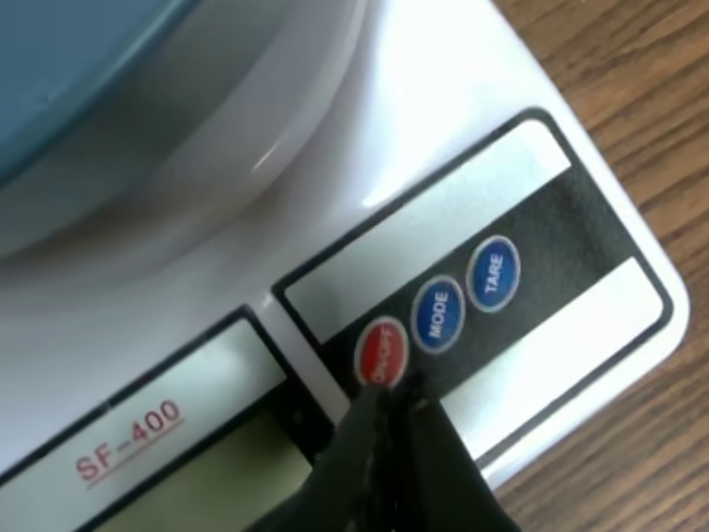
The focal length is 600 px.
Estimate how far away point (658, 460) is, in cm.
14.0
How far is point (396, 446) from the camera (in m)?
0.080
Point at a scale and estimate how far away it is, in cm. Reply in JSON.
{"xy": [104, 377], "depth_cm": 11.7}
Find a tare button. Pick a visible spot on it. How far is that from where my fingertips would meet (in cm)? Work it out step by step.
Where the fingertips would meet: at (398, 413), depth ≈ 9.5 cm
Tare button: at (495, 265), depth ≈ 12.5 cm
Ahead = object depth − fingertip depth = 12.5 − 9.5 = 3.0 cm
Right of the fingertips ≈ 2.0 cm
Down from the fingertips ≈ -2.0 cm
Total distance = √(ahead² + right² + down²) = √(3.0² + 2.0² + (-2.0)²) = 4.1 cm
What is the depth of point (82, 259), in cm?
11.4
